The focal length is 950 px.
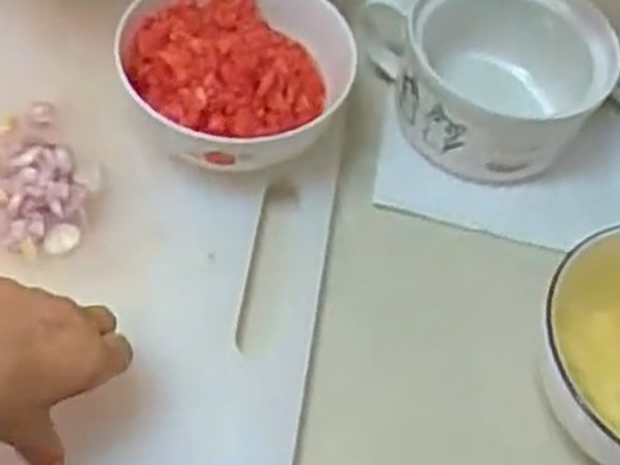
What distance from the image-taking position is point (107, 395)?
50.8 centimetres

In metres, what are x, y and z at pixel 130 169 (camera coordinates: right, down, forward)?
(-0.117, -0.041, 0.606)

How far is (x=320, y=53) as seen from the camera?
0.63m

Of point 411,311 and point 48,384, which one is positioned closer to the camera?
point 48,384

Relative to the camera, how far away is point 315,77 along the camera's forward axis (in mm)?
629

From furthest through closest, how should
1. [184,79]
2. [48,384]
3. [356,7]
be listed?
[356,7] > [184,79] > [48,384]

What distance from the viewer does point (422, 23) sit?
666 mm

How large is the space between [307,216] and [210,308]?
10.0 cm

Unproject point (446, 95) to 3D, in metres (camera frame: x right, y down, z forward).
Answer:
(0.086, -0.088, 0.614)

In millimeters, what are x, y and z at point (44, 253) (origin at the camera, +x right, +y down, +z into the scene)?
(-159, 13, 557)

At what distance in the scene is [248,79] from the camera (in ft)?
1.93

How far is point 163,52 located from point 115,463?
0.25 meters

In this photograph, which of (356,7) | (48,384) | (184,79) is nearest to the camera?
(48,384)

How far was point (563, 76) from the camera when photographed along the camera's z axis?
699mm

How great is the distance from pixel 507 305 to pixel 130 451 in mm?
256

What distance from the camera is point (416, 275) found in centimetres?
62.8

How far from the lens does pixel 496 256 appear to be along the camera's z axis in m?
0.64

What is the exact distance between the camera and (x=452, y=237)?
63.9cm

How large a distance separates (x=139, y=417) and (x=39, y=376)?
0.11 metres

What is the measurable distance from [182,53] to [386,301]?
8.02 inches

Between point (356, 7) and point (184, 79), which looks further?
point (356, 7)

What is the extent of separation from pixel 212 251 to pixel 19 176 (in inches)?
5.00
